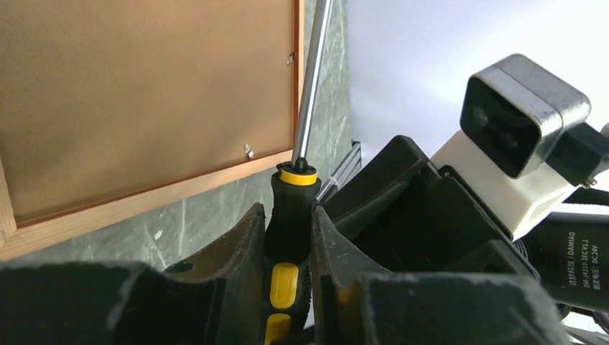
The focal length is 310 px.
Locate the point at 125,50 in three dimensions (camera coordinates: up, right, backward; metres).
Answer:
(0.079, -0.114, -0.195)

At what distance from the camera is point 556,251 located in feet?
0.57

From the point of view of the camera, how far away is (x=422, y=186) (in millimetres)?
163

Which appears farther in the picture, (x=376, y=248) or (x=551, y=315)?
(x=376, y=248)

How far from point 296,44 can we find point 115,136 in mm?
267

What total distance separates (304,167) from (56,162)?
5.51 inches

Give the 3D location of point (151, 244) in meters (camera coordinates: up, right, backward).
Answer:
(-0.055, -0.119, -0.242)

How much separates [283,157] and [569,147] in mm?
291

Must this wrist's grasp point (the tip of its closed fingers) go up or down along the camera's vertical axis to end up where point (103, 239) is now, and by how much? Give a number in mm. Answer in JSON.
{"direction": "down", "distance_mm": 26}

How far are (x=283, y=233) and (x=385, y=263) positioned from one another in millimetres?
70

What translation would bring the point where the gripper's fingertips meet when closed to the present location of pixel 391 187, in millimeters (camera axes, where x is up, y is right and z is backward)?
(11, 51, -10)

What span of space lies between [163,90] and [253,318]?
0.18 m

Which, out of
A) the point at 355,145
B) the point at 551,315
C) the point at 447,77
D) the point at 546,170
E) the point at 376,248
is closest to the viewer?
the point at 551,315

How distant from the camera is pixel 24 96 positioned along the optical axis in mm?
152

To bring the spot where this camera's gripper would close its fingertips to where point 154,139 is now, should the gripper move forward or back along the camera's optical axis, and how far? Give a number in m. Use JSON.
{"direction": "forward", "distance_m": 0.073}

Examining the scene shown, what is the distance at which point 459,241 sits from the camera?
0.482 ft

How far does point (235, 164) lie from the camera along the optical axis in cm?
30.8

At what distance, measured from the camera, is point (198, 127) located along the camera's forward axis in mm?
260

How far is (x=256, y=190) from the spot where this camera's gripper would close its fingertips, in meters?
0.23

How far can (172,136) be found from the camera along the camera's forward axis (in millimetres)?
236

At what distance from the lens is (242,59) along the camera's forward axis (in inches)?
11.93

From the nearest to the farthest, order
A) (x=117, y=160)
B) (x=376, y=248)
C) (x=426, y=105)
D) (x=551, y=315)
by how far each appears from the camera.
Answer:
1. (x=551, y=315)
2. (x=376, y=248)
3. (x=117, y=160)
4. (x=426, y=105)

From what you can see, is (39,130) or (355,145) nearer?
(39,130)

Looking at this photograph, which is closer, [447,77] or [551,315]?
[551,315]

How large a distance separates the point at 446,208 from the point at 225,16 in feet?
0.80

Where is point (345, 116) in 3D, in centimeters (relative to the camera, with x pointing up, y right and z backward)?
(12.0, 8.6, -64.6)

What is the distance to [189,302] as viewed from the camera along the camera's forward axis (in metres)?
0.05
